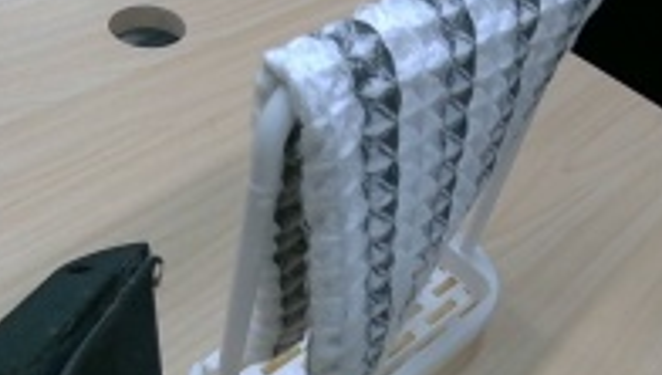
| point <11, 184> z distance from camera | 38.1 centimeters |
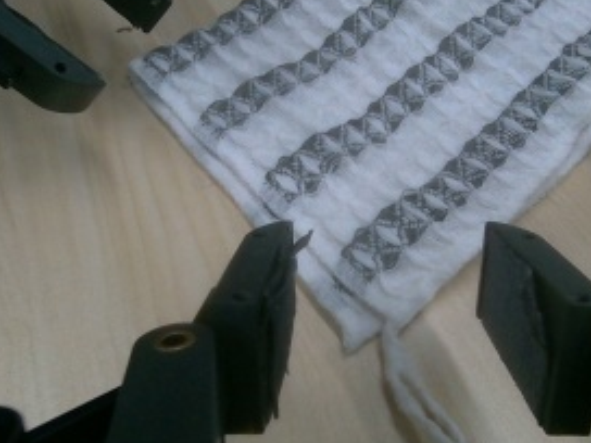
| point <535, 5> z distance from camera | 18.7 centimeters |
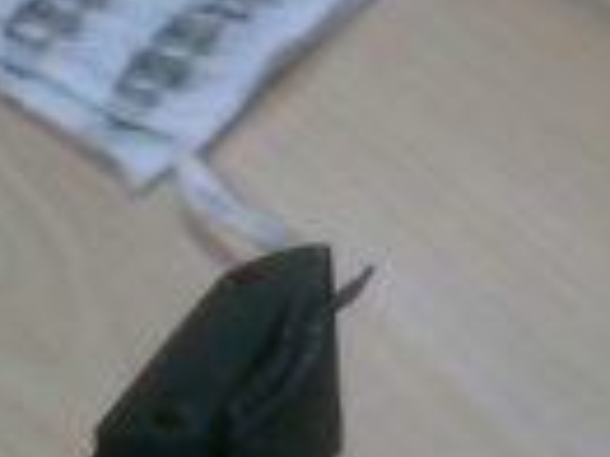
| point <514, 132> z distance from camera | 20.2 centimeters |
